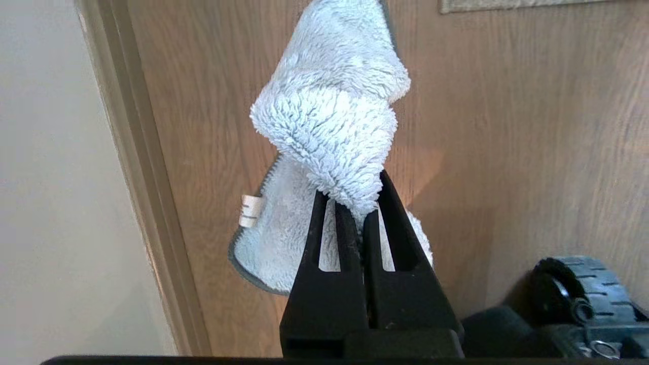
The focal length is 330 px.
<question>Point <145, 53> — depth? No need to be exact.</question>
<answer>I'd estimate 44 centimeters.</answer>
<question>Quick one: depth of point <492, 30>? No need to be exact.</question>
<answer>Depth: 42 centimeters.</answer>
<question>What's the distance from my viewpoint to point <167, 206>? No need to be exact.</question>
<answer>That's 50 centimeters.</answer>
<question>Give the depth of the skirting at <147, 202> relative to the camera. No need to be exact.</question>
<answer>Somewhere near 45 centimeters.</answer>
